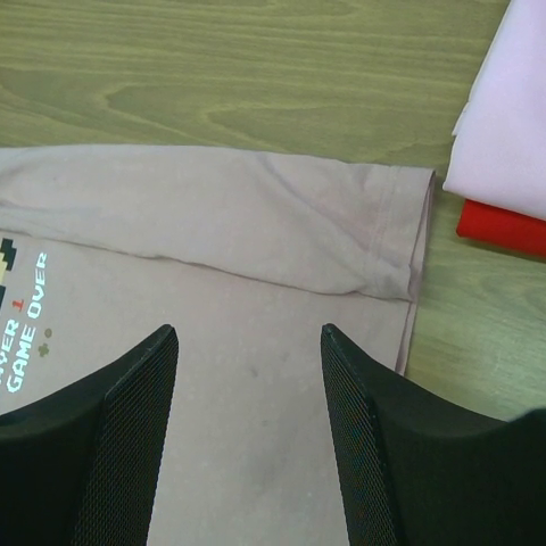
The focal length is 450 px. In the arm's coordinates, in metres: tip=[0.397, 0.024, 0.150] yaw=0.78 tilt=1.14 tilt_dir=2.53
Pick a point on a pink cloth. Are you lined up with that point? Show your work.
Pink cloth: pixel (540, 130)
Going straight down, the gripper lands at: (335, 354)
Error right in the picture ≈ 0.114 m
Error up in the picture ≈ 0.097 m
Picture right, in the arm's axes = (cos(yaw), sin(yaw)) = (cos(0.78), sin(0.78)) = (0.711, 0.703)
Picture up, in the arm's axes = (-sin(yaw), cos(yaw)) = (-0.703, 0.711)
Move = error right × picture right + error up × picture up = 0.114 × (0.711, 0.703) + 0.097 × (-0.703, 0.711) = (0.013, 0.149) m
Goal = tip + move = (0.397, 0.024) + (0.013, 0.149) = (0.410, 0.173) m
Length of the move = √(0.013² + 0.149²) = 0.150 m
Lined up (within 0.02 m)? 0.150 ≥ 0.02, so no
